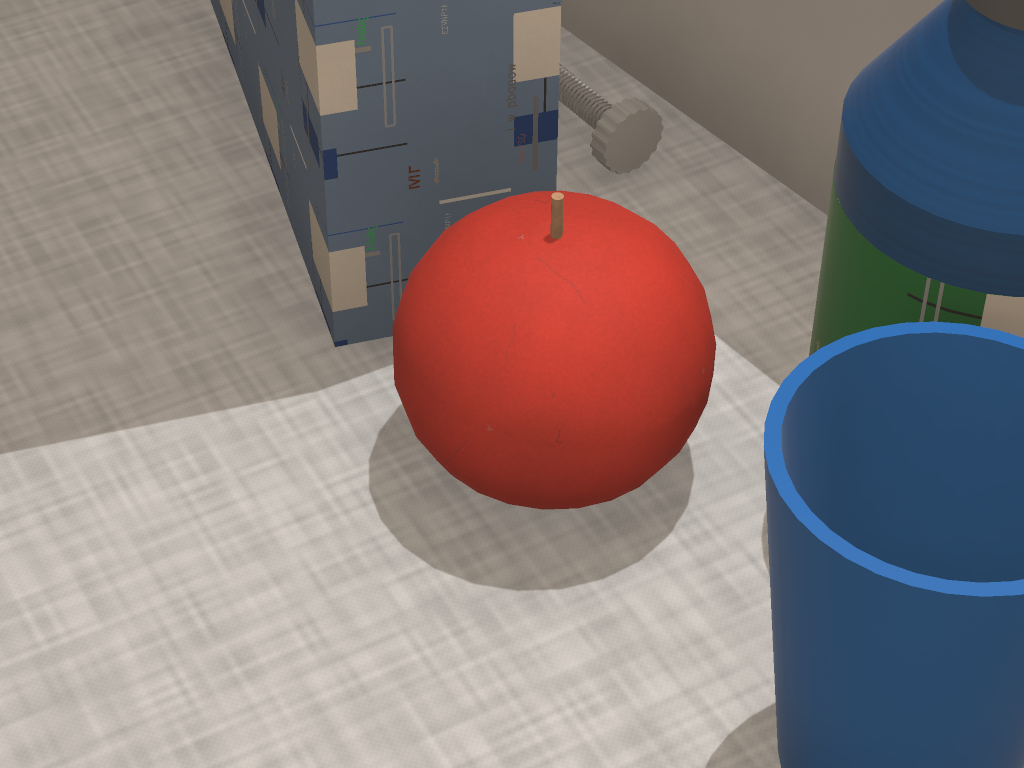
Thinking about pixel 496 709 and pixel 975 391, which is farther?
pixel 496 709

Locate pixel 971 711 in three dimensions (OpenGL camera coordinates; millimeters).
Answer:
(79, -57, -387)

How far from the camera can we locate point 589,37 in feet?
2.018

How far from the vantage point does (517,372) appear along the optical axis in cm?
44.6

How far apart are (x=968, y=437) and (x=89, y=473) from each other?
7.70 inches

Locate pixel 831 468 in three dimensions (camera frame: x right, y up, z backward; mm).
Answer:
(60, -16, -417)

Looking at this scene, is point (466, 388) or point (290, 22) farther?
point (290, 22)

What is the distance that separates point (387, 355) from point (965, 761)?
18.2cm

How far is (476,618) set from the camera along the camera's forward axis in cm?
46.6

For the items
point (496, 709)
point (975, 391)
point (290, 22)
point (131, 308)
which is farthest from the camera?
point (131, 308)

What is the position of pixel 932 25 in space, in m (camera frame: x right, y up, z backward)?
(0.077, 0.066, -0.410)

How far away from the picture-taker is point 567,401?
1.466 ft

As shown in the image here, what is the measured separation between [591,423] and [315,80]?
9.7 centimetres

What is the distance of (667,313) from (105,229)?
0.557 feet

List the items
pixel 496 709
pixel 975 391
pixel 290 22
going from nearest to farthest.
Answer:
pixel 975 391 < pixel 496 709 < pixel 290 22

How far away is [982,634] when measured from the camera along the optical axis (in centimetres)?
36.8

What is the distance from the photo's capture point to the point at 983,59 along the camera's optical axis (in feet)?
1.306

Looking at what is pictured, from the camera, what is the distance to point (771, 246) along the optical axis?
555mm

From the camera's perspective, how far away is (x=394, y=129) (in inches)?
19.20

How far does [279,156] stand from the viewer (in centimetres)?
55.4

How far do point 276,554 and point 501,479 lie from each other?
54 mm

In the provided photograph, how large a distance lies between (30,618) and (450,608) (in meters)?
0.087
